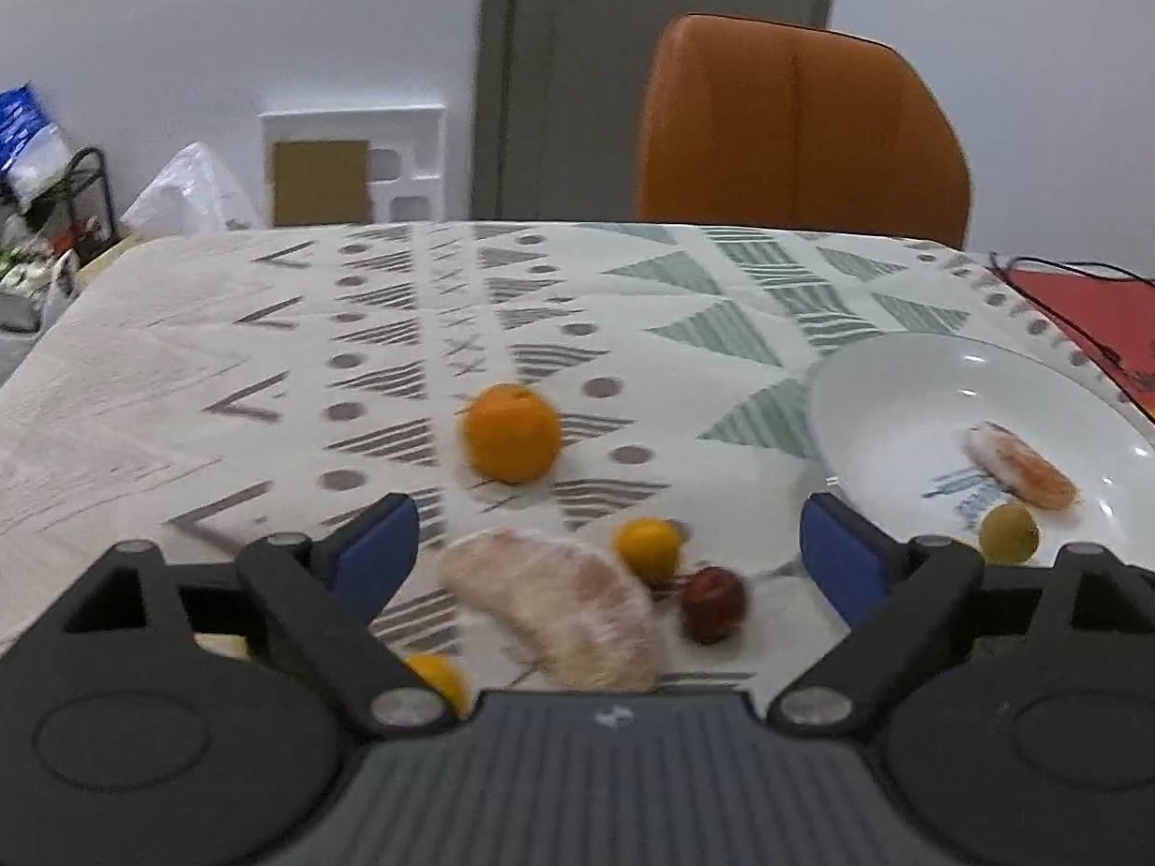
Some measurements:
Swiping on a touchscreen showing this image from the orange located at (514, 429) straight over to the yellow-green fruit located at (1019, 547), would the swipe go left or right?

right

Moving sideways, through which edge could the yellow-green fruit located at (1019, 547) leave the frame after the shorter trip: right or left?

right

